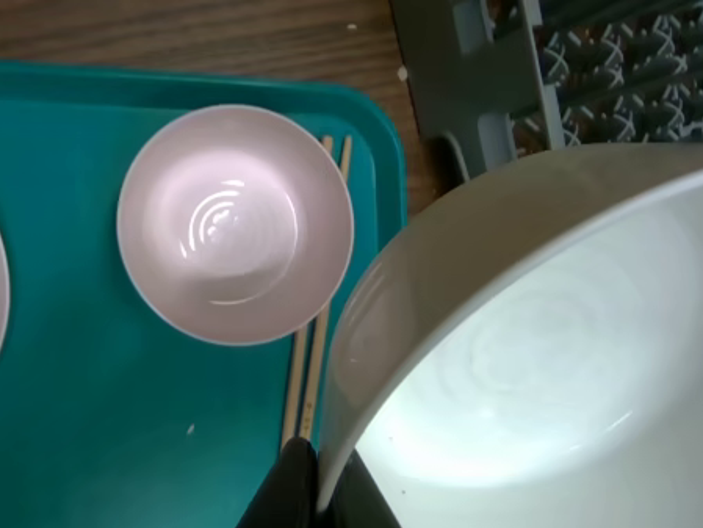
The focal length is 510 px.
Does dragging the smaller white bowl near [234, 204] rightward take it away from the middle of the image? Return JSON.

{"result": "no"}

Which half, top or bottom, does the smaller white bowl near [234, 204] occupy after the frame is given a three-quarter turn anticlockwise? Return JSON.

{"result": "top"}

After the wrist spins the camera 180 degrees about its viewing axis, where does the large white bowl near [572, 398] appear, left or right? Return JSON.

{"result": "left"}

